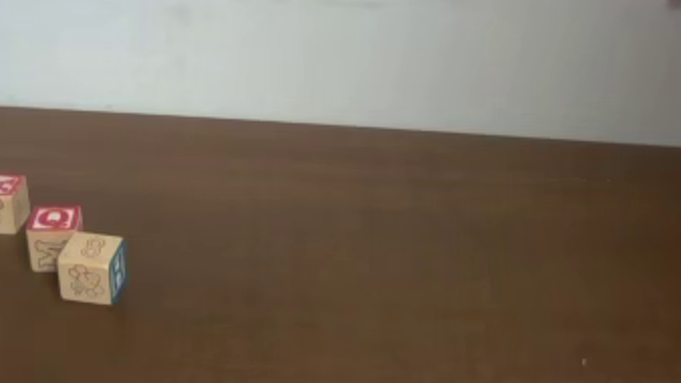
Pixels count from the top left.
How much distance separates the camera from pixel column 488, row 5?
(A) 121.1 centimetres
(B) 61.3 centimetres
(C) 86.2 centimetres
B
Distance, pixel column 603, row 311 to pixel column 23, row 95?
(A) 53.1 centimetres
(B) 87.4 centimetres
(C) 144.0 centimetres
A
Tell me the distance between pixel column 252, row 166 and pixel column 129, row 365.
(A) 91.6 centimetres
(B) 25.6 centimetres
(C) 173.2 centimetres
(D) 48.4 centimetres
B
Can you estimate how far pixel column 176, row 375 is from pixel column 63, row 123?
(A) 18.9 centimetres
(B) 35.1 centimetres
(C) 64.9 centimetres
B
